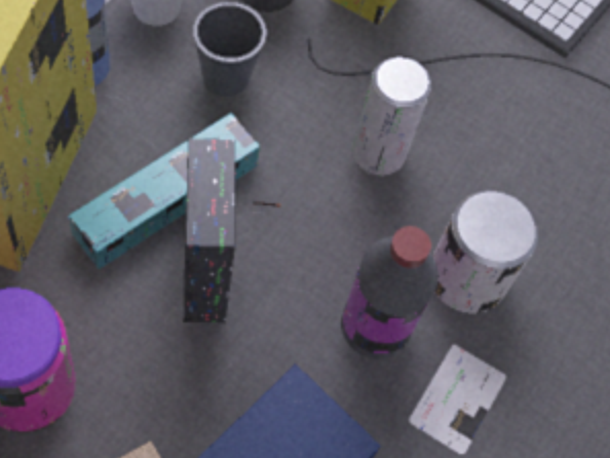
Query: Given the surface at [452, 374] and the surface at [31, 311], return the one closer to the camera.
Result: surface at [31, 311]
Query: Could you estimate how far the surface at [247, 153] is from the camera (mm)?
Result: 1074
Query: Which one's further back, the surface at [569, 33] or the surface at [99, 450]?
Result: surface at [569, 33]
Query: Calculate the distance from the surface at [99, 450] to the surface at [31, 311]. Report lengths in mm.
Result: 158
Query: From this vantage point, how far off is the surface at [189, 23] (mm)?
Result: 1182
